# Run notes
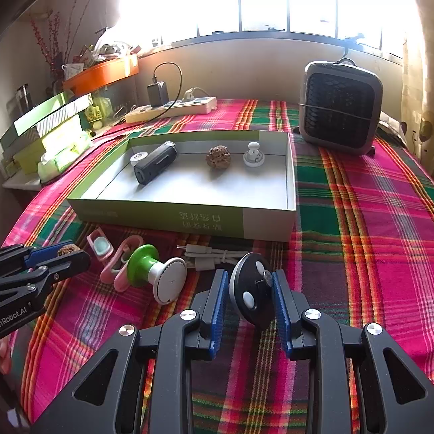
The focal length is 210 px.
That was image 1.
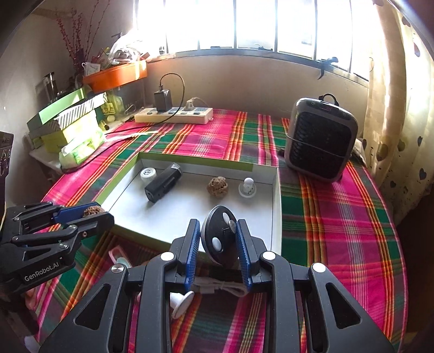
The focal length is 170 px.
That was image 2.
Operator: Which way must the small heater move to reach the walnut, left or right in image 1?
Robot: left
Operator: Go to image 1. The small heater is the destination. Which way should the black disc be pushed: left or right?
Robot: right
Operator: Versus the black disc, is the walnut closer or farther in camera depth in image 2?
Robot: farther
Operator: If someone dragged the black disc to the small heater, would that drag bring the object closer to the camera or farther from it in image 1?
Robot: farther
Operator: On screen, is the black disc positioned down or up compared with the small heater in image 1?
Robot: down
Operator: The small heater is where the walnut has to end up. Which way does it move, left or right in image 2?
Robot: right
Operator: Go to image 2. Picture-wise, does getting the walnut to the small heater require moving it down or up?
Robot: up
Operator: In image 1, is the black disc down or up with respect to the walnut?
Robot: down
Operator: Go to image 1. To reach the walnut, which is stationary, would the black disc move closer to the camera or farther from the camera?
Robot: farther
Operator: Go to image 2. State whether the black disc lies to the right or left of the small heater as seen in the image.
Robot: left
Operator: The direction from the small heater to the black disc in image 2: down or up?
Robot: down
